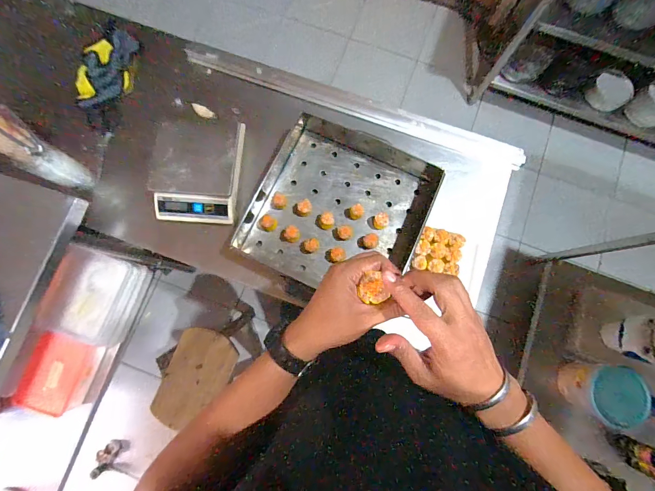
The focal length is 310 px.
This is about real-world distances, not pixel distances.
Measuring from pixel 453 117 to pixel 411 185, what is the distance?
119.5 centimetres

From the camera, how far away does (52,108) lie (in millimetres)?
712

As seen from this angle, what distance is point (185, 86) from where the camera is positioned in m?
0.799

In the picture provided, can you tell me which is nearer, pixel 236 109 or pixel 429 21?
pixel 236 109

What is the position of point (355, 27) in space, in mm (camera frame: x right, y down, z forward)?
(147, -1148, 1625)

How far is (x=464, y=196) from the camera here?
758mm

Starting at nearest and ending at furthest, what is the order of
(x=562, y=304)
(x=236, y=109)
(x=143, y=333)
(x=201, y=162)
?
(x=201, y=162)
(x=236, y=109)
(x=562, y=304)
(x=143, y=333)

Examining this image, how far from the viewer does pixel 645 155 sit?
1.519 metres

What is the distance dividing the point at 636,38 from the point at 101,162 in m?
1.941

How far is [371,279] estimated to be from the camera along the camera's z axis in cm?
32.9

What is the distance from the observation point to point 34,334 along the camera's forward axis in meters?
0.967

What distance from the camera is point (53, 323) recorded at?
984 mm

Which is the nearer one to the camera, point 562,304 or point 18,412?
point 18,412

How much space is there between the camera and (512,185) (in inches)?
58.98

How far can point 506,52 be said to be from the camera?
136.6cm

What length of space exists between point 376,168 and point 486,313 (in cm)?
114.8

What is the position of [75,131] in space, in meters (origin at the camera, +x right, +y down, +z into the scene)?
(-0.593, -0.269, 0.727)

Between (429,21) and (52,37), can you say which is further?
(429,21)

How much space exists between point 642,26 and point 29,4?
199.2cm

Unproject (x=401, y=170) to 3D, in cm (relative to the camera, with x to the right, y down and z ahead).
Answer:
(17.4, -17.7, 73.1)

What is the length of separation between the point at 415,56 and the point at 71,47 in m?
1.497

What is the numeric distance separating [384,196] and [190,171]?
43.9 centimetres

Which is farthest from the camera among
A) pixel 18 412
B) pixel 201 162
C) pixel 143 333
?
pixel 143 333
